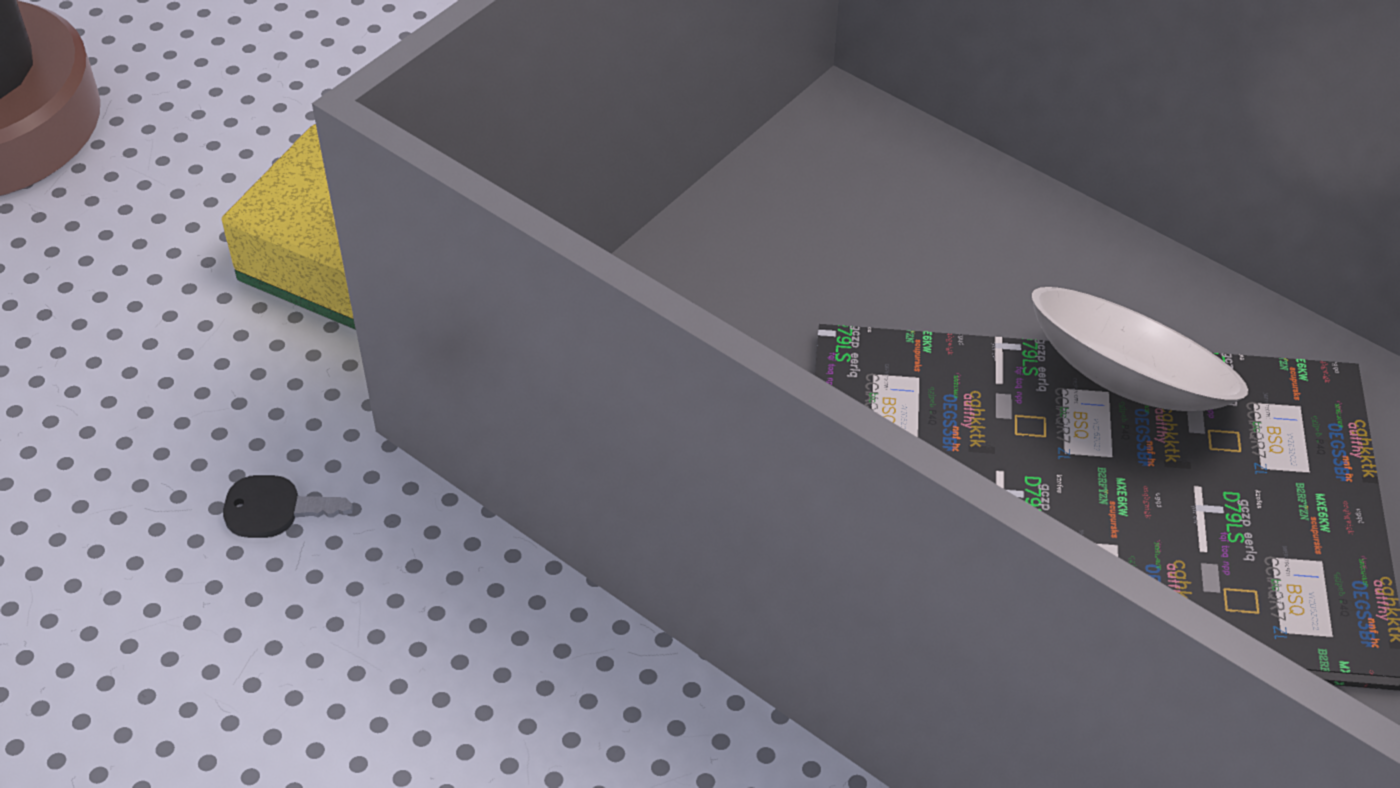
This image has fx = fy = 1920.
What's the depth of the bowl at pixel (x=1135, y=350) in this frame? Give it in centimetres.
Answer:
76.7
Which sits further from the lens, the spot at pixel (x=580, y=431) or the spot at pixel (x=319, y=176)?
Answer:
spot at pixel (x=319, y=176)
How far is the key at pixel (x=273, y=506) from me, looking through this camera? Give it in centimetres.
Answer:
72.7
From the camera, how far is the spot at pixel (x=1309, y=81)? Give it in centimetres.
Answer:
72.7
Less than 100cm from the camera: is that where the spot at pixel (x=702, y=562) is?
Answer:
yep
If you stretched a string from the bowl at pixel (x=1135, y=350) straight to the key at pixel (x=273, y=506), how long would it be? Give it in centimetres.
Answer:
34.4
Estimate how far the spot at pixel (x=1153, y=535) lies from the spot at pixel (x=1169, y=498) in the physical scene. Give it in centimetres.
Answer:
1.9
